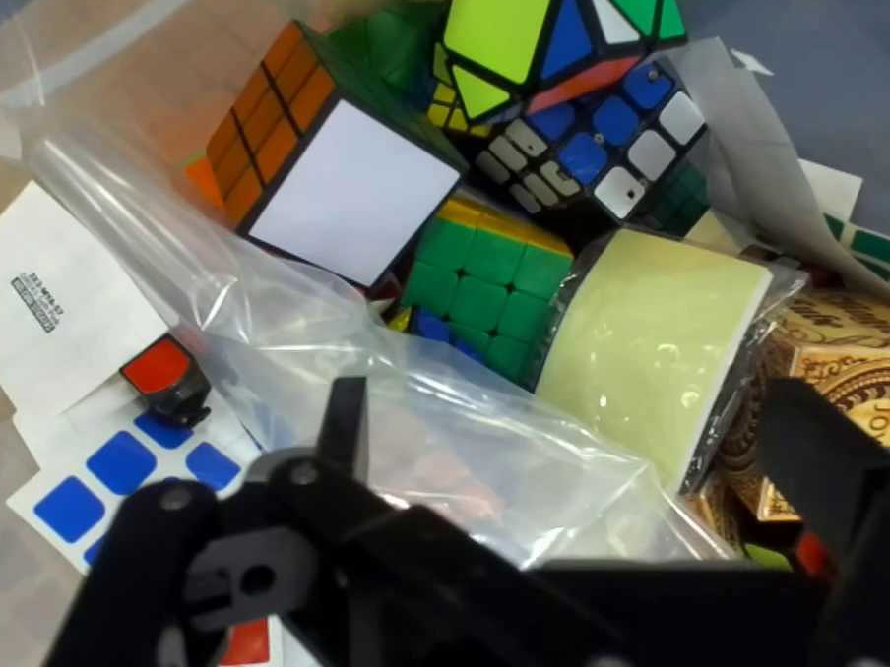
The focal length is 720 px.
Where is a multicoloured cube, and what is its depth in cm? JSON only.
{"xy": [339, 168], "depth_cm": 21.7}
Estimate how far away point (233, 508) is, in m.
0.114
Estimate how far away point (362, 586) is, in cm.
9.4
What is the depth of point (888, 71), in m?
0.220
